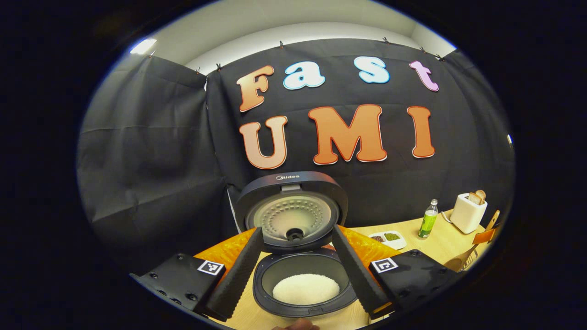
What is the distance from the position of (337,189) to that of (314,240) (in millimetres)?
186

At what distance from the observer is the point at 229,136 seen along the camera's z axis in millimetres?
897

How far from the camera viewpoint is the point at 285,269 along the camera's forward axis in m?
0.299

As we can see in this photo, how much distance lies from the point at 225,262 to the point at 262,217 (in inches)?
8.34

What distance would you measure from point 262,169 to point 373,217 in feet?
2.196

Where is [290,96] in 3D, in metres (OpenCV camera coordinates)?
(-0.013, -0.415, 0.685)

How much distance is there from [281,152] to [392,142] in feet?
1.814

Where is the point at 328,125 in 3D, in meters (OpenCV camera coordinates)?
(0.162, -0.217, 0.635)

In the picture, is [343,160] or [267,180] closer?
[267,180]

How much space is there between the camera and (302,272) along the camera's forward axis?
1.036 ft

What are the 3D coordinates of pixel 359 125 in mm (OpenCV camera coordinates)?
(302, -214, 590)

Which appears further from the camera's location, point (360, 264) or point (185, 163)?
point (185, 163)

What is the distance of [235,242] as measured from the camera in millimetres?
109

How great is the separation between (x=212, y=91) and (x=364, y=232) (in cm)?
143.0

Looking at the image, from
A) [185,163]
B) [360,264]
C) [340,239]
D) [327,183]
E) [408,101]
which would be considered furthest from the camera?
[185,163]

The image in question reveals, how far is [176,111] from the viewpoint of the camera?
61.0 centimetres

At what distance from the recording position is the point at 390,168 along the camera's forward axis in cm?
58.0

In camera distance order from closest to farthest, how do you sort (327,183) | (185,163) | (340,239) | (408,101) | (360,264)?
1. (360,264)
2. (340,239)
3. (327,183)
4. (408,101)
5. (185,163)

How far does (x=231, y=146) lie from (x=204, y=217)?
0.547 meters

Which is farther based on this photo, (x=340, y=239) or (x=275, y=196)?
(x=275, y=196)

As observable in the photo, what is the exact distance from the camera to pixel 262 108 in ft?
2.458

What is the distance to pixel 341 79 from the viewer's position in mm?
585

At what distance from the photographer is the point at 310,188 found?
240 millimetres
